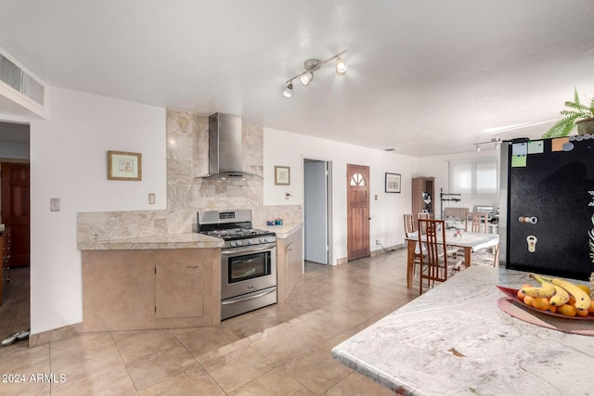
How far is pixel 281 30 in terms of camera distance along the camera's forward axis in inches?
68.1

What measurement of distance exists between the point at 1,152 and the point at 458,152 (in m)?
9.38

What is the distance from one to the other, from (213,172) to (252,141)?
35.2 inches

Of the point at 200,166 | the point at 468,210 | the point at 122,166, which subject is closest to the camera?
the point at 122,166

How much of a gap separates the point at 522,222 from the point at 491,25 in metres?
1.19

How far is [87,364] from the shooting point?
7.27 feet

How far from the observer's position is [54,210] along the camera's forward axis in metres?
2.59

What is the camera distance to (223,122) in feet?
11.4

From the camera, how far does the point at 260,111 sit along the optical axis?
341 cm

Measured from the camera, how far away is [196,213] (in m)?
3.46

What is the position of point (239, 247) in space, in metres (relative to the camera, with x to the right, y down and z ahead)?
(-0.63, 0.54, 3.07)

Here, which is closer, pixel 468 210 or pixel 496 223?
pixel 496 223

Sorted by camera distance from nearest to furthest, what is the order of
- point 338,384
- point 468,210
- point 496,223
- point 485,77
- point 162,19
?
1. point 162,19
2. point 338,384
3. point 485,77
4. point 496,223
5. point 468,210

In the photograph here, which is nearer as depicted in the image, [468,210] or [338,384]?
[338,384]

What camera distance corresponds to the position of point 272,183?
4.29m

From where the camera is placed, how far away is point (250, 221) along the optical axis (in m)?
3.92

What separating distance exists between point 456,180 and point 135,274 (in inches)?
277

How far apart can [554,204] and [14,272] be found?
7.26m

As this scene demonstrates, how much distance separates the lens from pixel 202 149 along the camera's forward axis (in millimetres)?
3541

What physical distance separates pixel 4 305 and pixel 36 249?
166 centimetres

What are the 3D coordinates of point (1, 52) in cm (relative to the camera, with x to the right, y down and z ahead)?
(-208, -102, 196)

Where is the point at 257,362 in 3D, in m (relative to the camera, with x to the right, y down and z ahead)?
(-0.31, 1.31, 2.22)

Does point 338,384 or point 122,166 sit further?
point 122,166
